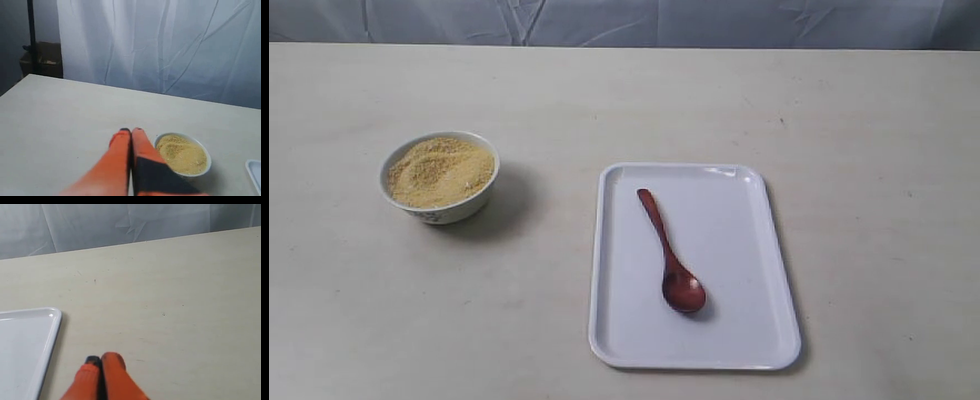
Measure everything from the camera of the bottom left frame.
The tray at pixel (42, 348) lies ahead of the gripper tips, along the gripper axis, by 22.8 centimeters.
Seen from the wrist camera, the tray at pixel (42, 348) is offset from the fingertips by 8.4 centimeters to the left.
